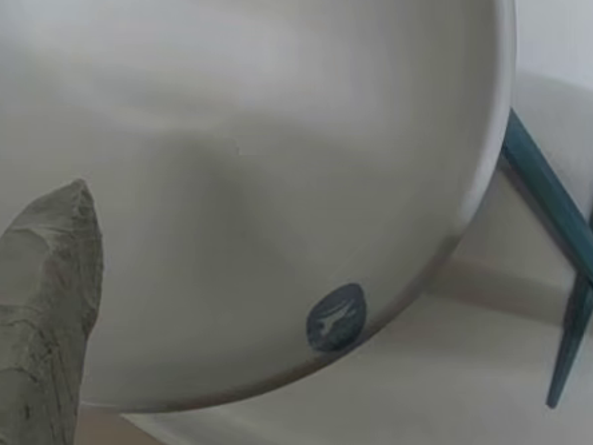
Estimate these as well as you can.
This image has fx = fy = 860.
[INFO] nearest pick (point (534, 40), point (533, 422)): point (534, 40)
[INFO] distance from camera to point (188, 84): 17 centimeters
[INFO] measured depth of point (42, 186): 16 centimeters
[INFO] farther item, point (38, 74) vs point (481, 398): point (481, 398)
